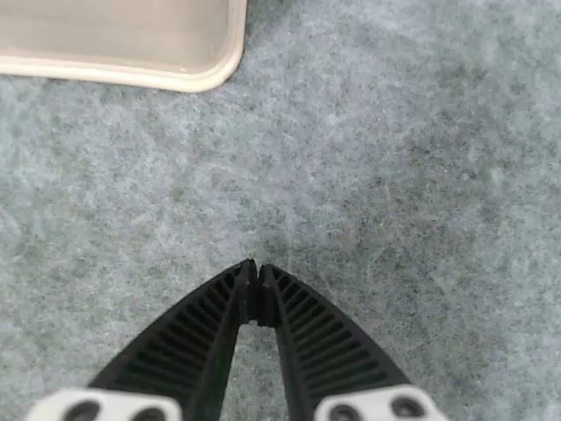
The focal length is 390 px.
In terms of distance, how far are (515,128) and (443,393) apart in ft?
0.330

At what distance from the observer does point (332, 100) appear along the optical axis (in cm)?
14.6

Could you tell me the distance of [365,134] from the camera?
0.145m

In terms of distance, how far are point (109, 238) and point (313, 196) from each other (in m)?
0.071

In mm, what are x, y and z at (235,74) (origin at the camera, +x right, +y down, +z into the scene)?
(-19, -50, 144)

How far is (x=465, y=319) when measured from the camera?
0.141 metres

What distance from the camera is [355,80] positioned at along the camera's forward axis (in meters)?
0.147

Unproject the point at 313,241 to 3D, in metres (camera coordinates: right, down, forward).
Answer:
(0.009, 0.011, 0.140)

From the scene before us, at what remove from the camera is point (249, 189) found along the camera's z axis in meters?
0.140

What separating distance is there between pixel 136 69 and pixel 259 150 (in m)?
0.051

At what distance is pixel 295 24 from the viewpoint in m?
0.147

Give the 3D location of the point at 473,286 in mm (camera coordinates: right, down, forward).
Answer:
(66, 27, 143)

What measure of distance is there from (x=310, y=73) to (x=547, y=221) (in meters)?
0.104

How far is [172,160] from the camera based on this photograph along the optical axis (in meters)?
0.139

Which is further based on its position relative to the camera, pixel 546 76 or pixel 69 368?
pixel 546 76

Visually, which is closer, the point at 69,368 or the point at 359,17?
the point at 69,368

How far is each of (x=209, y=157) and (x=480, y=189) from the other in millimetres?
100

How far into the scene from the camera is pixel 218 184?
139 millimetres

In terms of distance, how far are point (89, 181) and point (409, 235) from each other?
113 mm

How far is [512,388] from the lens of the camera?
5.51 inches
